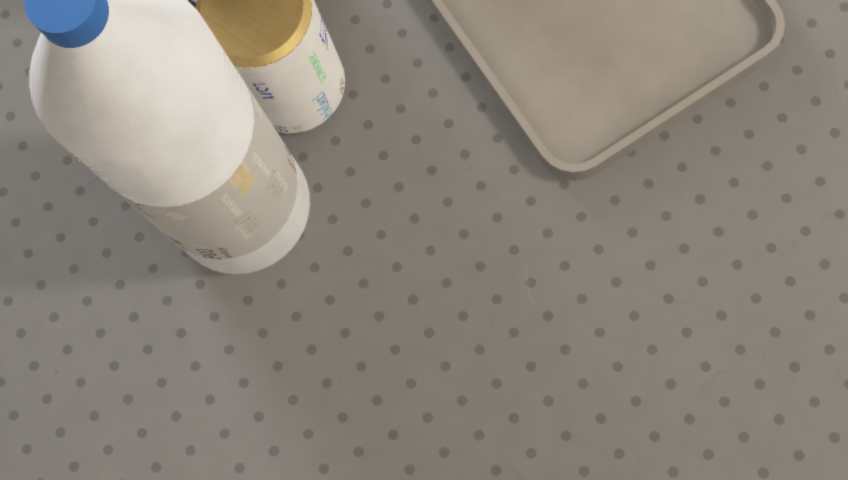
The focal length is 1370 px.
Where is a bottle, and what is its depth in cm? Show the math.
Position in the image: (168, 126)
Endpoints: (91, 169), (238, 73)
Size in pixels = √((238 - 91)² + (169 - 73)²) = 176 px
Actual size ≈ 8.6 cm
Distance from the camera = focal length × actual size / size in pixels = 1370 × 8.6 / 176 = 66.9 cm
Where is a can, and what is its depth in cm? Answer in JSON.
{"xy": [280, 57], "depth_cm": 74.5}
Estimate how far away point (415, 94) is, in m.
0.858
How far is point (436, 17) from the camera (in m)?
0.869
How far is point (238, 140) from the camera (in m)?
0.677
